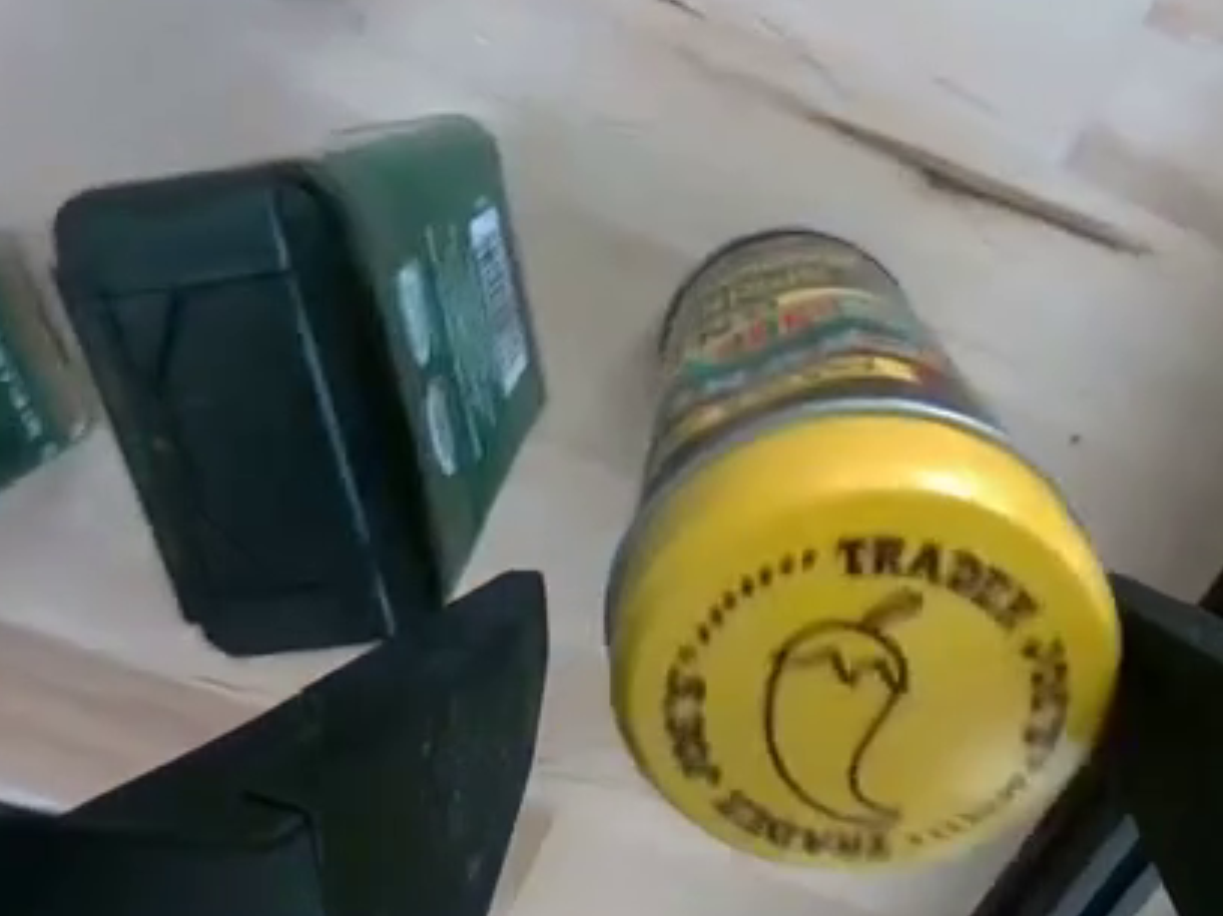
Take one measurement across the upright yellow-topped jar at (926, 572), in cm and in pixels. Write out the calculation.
True size ≈ 4.5 cm
Edges: (634, 513), (1114, 610)
Size in the image = √((1114 − 634)² + (610 − 513)²) = 490 px
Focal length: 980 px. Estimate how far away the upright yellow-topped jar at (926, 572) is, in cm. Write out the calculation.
Distance = focal length × true size ÷ size in the image = 980 × 4.5 ÷ 490 = 9.0 cm
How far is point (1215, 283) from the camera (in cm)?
19.0
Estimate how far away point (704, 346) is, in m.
0.137
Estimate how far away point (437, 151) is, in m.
0.146
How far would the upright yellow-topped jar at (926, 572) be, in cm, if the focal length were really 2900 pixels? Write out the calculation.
Distance = focal length × true size ÷ size in the image = 2900 × 4.5 ÷ 490 = 26.6 cm
